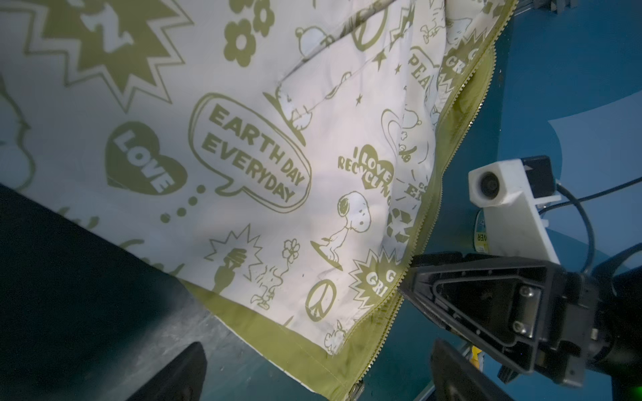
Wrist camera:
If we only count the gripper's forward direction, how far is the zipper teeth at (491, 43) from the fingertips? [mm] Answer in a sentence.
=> The zipper teeth at (491, 43) lies ahead of the gripper tips, along the gripper axis, by 194mm.
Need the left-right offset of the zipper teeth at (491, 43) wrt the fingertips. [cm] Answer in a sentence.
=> The lateral offset of the zipper teeth at (491, 43) from the gripper fingertips is 16.8cm right.
